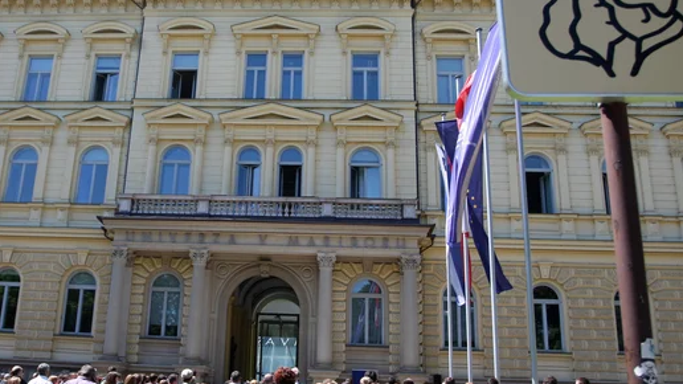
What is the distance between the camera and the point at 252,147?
85.3ft

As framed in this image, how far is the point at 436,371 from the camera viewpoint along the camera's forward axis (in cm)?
2368

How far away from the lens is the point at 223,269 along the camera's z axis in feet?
79.5

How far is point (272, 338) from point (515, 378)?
1222 centimetres

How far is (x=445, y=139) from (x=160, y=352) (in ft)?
41.5

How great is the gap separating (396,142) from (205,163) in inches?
287

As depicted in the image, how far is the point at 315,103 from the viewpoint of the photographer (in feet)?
86.0

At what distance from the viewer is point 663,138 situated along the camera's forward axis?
86.5 ft

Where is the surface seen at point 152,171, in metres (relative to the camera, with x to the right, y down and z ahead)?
(-7.22, -0.79, 25.29)

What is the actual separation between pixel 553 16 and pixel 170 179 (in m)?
23.3

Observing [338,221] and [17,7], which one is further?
[17,7]

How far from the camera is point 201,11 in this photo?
2747cm

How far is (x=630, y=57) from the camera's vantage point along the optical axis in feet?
11.7

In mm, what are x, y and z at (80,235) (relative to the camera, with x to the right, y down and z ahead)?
(-9898, 1628, 24742)

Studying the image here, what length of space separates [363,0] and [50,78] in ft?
43.4

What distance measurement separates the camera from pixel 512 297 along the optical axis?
24423 mm

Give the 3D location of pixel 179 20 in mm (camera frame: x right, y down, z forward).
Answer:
(-6607, -6989, 27066)

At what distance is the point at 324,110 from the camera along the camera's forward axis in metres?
26.2

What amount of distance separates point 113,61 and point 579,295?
2011cm

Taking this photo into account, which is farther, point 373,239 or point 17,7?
point 17,7

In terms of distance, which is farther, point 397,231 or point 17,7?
point 17,7
